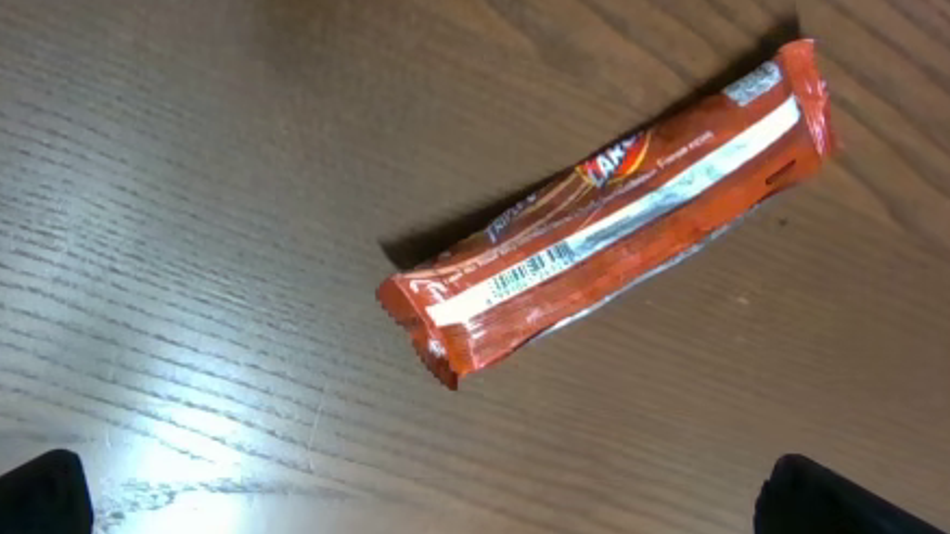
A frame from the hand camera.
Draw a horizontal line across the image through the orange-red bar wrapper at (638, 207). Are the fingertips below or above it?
Below
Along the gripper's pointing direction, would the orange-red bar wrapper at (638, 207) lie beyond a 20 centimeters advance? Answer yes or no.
No
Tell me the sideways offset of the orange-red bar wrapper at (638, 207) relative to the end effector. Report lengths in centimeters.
8 centimeters right
